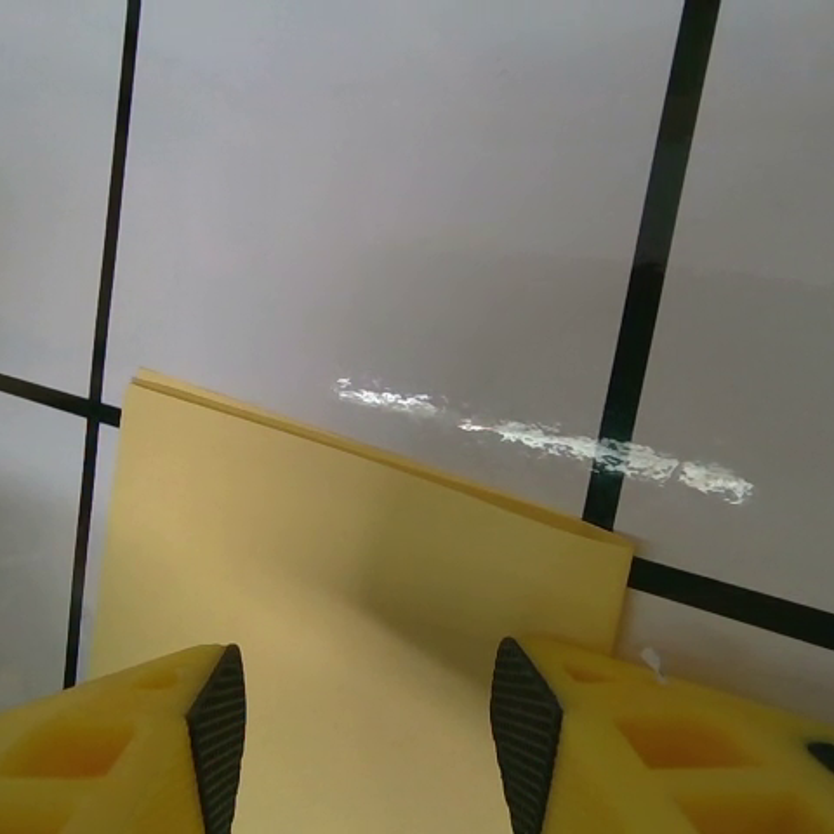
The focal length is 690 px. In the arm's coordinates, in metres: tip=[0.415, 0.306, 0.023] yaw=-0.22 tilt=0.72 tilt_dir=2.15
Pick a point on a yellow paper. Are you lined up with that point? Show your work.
Yellow paper: at (367, 577)
Spot straight below the gripper: (406, 657)
Offset right in the picture ~ -0.007 m
Offset up in the picture ~ 0.011 m
Picture right, in the arm's axes = (cos(yaw), sin(yaw)) = (cos(-0.22), sin(-0.22)) = (0.976, -0.218)
Picture up, in the arm's axes = (-sin(yaw), cos(yaw)) = (0.218, 0.976)
Move = offset right * picture right + offset up * picture up = -0.007 * (0.976, -0.218) + 0.011 * (0.218, 0.976) = (-0.004, 0.012) m
Target = tip + move = (0.415, 0.306) + (-0.004, 0.012) = (0.411, 0.318) m
Length of the move = sqrt((-0.004)**2 + 0.012**2) = 0.013 m
Lined up (within 0.02 m)? 0.013 < 0.02, so yes
